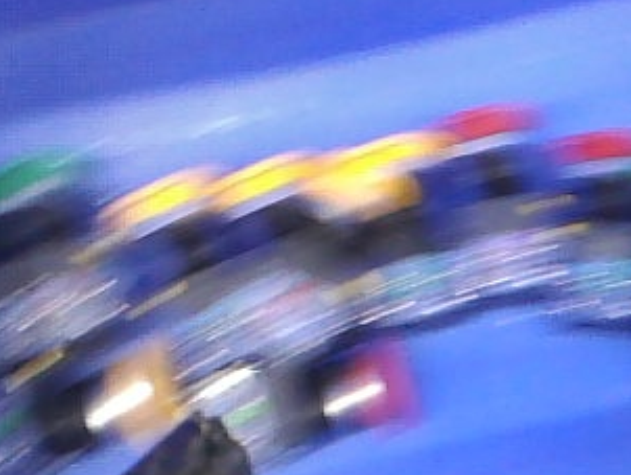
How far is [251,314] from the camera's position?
386 mm

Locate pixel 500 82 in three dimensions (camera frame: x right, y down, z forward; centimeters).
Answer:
(7.9, -6.7, 43.7)

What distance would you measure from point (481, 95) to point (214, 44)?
119mm

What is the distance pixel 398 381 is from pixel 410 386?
11 mm

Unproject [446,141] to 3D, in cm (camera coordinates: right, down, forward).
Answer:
(5.2, -3.8, 40.5)

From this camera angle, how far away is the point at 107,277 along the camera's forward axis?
0.401m

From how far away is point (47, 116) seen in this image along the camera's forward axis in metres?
0.458

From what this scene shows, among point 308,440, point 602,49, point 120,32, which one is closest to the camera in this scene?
point 308,440

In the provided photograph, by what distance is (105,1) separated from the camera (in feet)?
1.520

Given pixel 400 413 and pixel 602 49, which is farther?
pixel 602 49

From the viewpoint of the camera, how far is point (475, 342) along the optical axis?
0.402m

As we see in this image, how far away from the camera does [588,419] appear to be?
385 mm

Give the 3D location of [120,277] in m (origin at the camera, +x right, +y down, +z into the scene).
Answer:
(-0.073, 0.015, 0.404)

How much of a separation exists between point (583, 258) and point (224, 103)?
0.560 feet

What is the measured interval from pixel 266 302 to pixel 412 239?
0.196 feet

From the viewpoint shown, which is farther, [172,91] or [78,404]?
[172,91]

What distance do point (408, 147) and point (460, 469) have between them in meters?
0.127

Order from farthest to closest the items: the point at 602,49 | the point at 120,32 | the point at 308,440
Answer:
1. the point at 120,32
2. the point at 602,49
3. the point at 308,440

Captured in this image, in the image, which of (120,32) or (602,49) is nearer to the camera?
(602,49)

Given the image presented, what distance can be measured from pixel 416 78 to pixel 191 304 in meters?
0.139

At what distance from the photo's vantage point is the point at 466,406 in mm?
395

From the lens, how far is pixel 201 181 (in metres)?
0.408

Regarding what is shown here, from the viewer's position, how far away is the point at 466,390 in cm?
39.7
